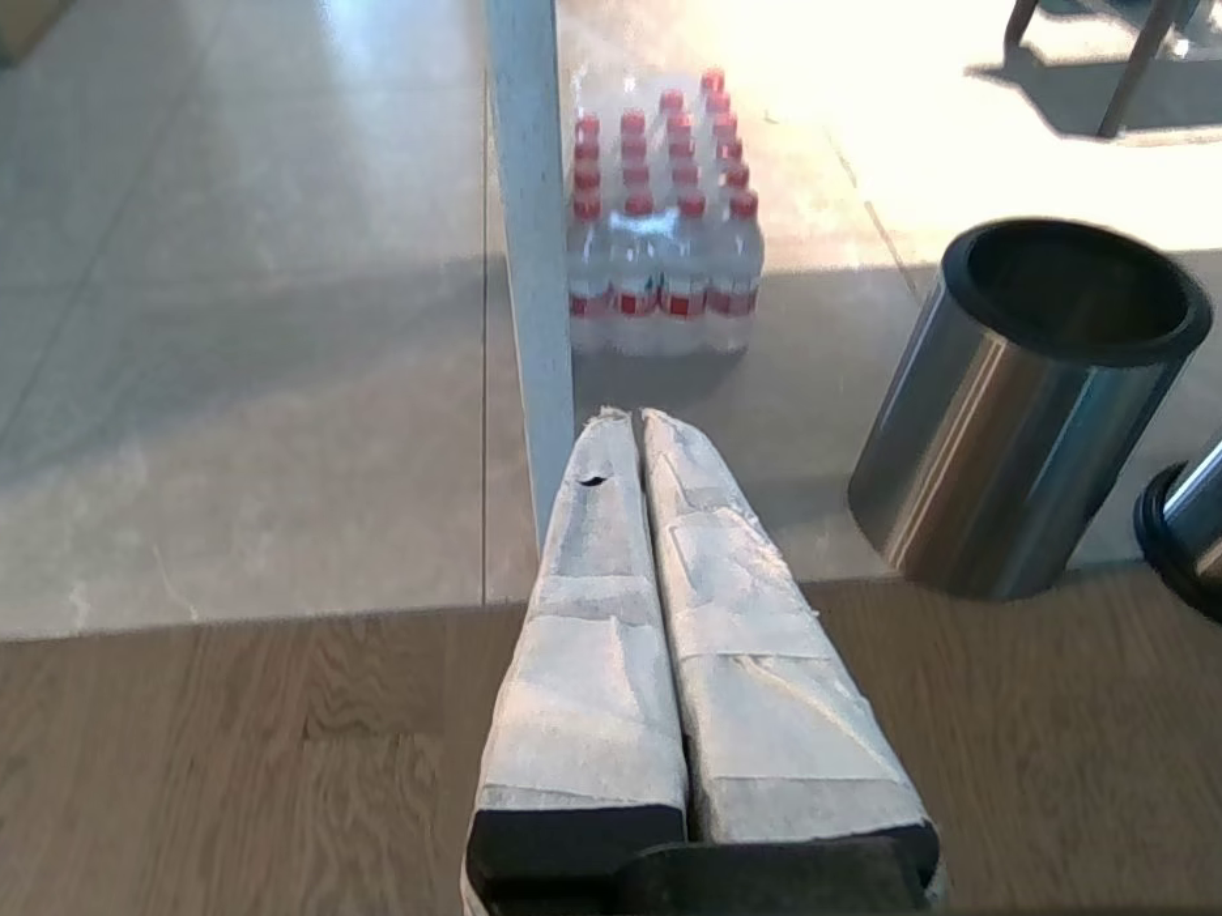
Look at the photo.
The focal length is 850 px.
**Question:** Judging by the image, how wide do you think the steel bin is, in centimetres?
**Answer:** 21.4cm

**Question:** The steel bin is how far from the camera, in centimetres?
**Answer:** 70.8cm

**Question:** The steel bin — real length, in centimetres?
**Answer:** 37.7cm

